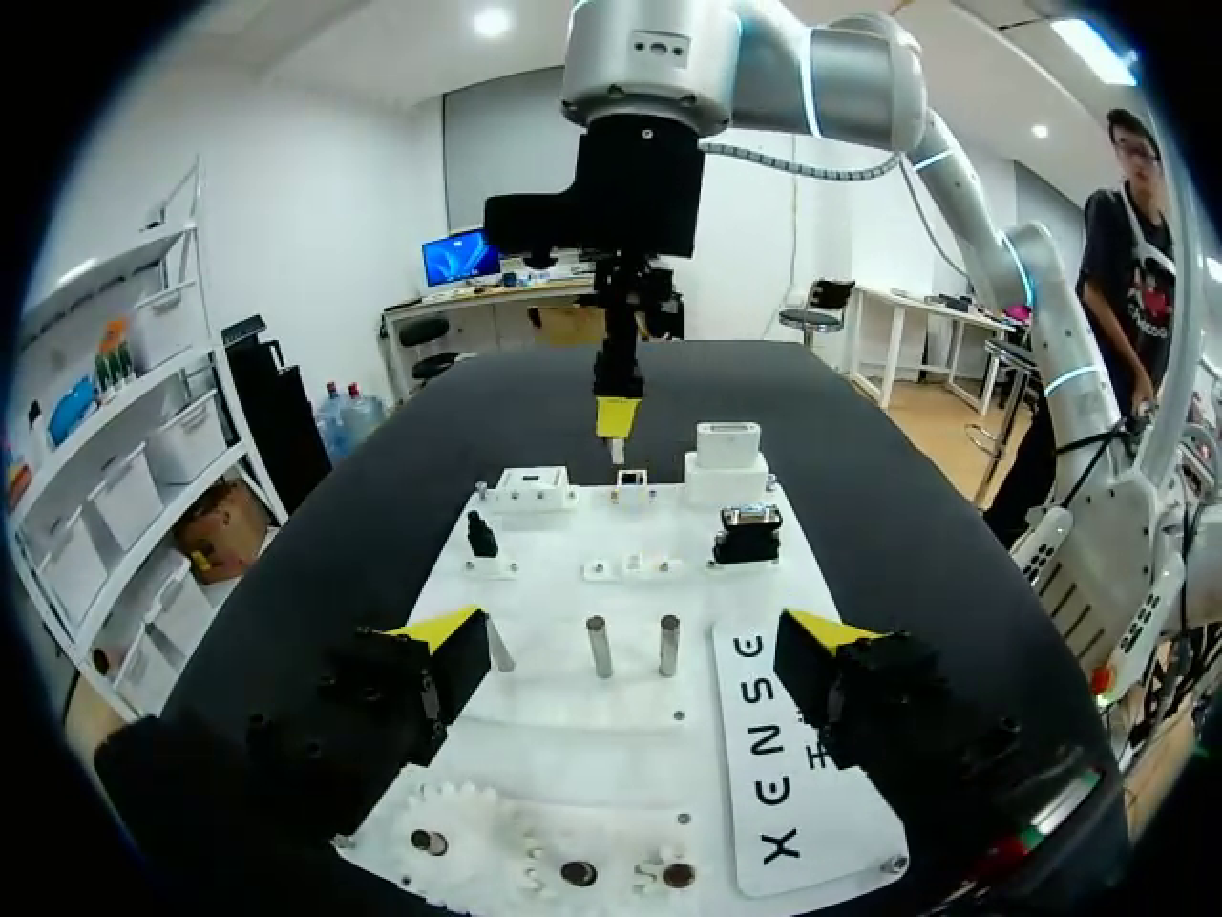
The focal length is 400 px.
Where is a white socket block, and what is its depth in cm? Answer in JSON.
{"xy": [722, 444], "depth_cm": 27.3}
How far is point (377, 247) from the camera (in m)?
1.953
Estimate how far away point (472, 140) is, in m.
2.280
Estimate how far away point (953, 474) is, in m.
1.468
